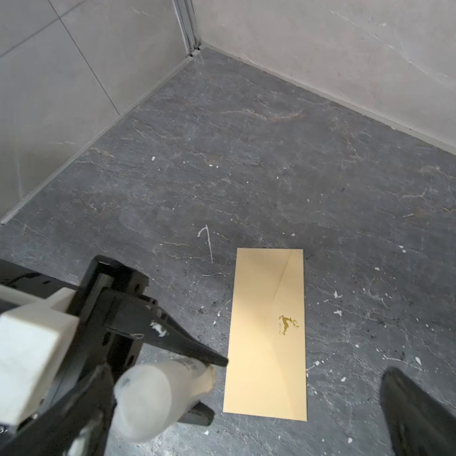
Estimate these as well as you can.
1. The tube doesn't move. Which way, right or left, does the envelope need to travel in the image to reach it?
left
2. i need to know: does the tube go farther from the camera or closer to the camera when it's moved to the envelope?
farther
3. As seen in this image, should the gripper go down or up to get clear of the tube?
up
